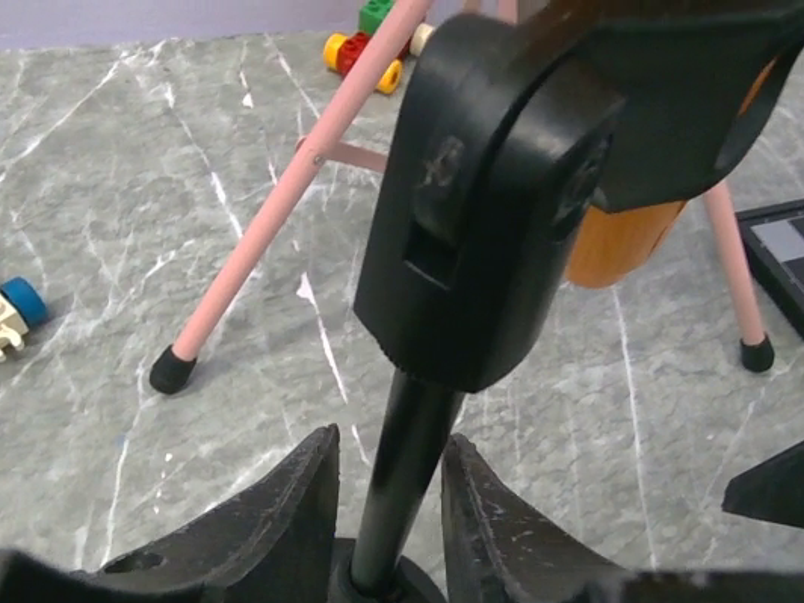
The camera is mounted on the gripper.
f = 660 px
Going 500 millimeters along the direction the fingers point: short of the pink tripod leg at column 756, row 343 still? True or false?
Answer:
false
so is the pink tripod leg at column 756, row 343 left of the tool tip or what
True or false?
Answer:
false
